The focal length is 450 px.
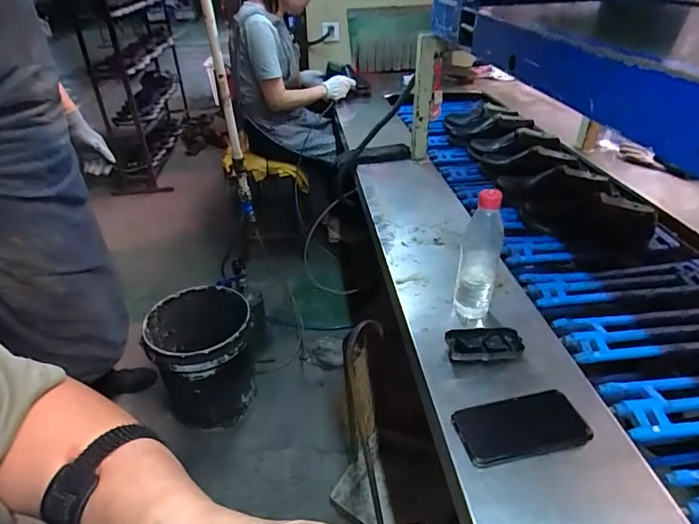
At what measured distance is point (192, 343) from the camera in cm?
152.7

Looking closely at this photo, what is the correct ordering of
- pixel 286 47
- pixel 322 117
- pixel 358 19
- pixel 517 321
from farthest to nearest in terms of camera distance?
pixel 358 19, pixel 322 117, pixel 286 47, pixel 517 321

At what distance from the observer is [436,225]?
3.464 ft

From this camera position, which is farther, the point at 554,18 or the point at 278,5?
the point at 278,5

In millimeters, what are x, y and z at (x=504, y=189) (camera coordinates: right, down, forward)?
(430, -200, 1247)

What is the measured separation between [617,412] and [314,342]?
113.2 cm

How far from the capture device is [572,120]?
2.116 metres

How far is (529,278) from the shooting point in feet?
3.084

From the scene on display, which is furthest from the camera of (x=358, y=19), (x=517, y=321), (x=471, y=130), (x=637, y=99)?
(x=358, y=19)

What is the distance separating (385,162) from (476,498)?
1044mm

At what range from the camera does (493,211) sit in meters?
0.672

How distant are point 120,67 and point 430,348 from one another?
253.0 centimetres

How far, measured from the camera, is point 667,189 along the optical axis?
1259mm

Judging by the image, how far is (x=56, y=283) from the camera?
976 millimetres

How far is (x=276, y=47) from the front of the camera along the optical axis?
170.1 centimetres

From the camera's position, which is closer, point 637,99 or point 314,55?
point 637,99

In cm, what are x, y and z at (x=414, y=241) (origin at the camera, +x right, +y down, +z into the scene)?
(14.4, -4.6, 99.4)

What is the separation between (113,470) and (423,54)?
1229 millimetres

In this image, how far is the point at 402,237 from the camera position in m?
1.005

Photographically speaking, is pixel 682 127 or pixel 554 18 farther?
pixel 554 18

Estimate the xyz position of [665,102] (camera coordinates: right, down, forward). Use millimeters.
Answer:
(323, -164, 464)

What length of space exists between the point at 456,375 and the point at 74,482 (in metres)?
0.538

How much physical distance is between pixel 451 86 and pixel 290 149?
96.4 cm
